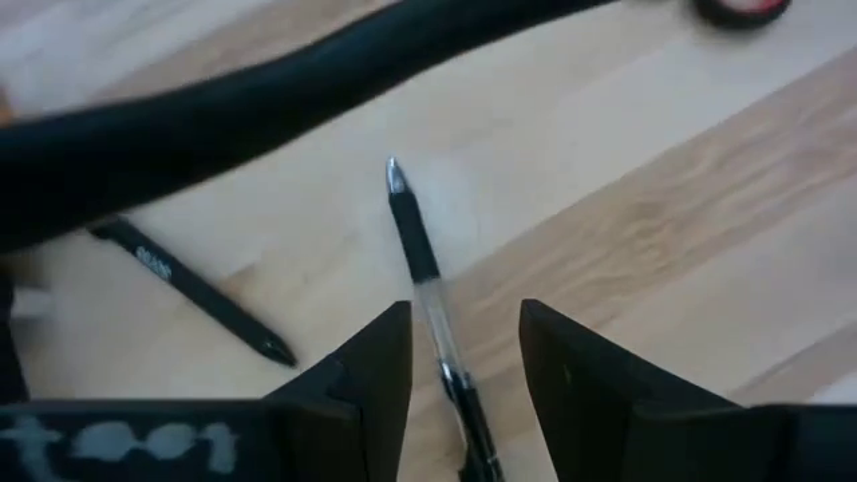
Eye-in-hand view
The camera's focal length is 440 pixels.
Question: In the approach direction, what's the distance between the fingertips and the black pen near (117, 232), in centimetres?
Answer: about 8.8cm

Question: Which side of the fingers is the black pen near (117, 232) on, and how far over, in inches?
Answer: left: 6.0in

